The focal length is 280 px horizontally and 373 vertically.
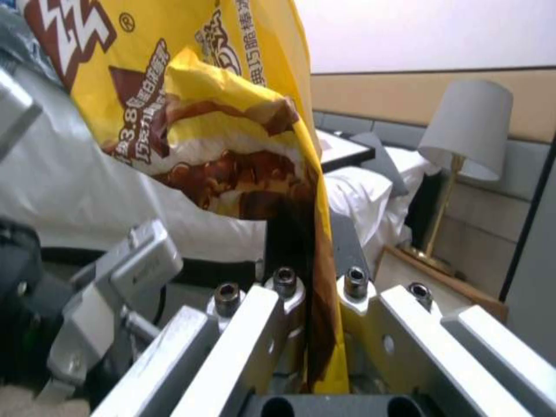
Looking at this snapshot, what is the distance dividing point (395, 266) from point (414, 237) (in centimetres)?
29.0

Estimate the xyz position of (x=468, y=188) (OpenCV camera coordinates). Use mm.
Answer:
(824, -64, 1206)

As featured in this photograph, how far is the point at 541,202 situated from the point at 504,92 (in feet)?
1.07

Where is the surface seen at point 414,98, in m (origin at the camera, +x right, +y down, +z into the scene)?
(0.712, -0.429, 1.456)

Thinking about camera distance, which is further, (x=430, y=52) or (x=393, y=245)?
(x=430, y=52)

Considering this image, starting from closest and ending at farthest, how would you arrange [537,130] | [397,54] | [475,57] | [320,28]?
[537,130], [475,57], [397,54], [320,28]

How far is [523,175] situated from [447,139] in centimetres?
31.3

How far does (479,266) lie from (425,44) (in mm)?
865

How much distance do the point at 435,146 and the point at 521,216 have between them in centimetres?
36.9

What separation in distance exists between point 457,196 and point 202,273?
3.669 feet

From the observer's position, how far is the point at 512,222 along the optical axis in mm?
1069

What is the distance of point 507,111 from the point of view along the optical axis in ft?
3.36

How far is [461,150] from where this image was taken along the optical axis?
1.01 meters

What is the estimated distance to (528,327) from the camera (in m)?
0.99

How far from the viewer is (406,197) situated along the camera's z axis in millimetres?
1233

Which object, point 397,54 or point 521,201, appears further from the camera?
point 397,54

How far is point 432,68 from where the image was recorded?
1394 millimetres

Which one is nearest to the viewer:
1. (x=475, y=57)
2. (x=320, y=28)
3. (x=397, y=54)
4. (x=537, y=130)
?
(x=537, y=130)

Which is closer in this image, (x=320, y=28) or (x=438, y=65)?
(x=438, y=65)

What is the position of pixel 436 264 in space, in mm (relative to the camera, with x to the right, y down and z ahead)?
(599, 161, 1060)

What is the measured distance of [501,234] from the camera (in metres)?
1.09

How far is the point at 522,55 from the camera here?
1106mm

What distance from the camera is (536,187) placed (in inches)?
40.38
